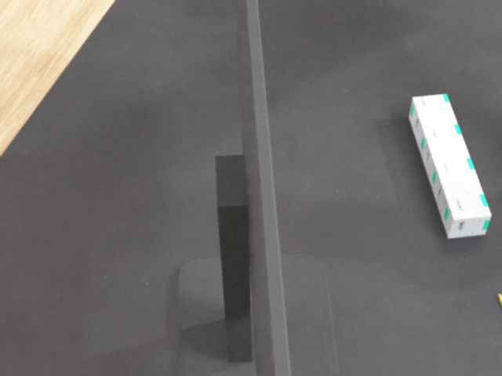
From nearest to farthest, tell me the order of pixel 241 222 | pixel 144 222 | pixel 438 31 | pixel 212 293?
pixel 241 222
pixel 212 293
pixel 144 222
pixel 438 31

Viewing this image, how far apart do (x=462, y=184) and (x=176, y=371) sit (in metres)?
0.399

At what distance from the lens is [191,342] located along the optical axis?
928mm

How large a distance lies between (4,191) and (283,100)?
15.10 inches

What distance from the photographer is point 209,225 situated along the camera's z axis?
1038 mm

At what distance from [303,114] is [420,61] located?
0.644 feet

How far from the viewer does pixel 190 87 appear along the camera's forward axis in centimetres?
118.7

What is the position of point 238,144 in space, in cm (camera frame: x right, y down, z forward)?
(-1.6, -5.6, 112.0)

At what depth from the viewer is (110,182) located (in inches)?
42.61

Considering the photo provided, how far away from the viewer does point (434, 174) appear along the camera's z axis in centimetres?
105.3

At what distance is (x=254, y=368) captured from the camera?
90.8 centimetres

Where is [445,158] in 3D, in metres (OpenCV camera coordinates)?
(0.237, -0.036, 1.049)

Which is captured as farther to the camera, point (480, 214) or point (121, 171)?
point (121, 171)

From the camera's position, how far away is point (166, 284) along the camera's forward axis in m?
0.987

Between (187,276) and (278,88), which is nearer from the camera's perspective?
(187,276)

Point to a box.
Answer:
(449, 167)

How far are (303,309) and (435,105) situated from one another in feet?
1.100

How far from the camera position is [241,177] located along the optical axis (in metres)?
0.722
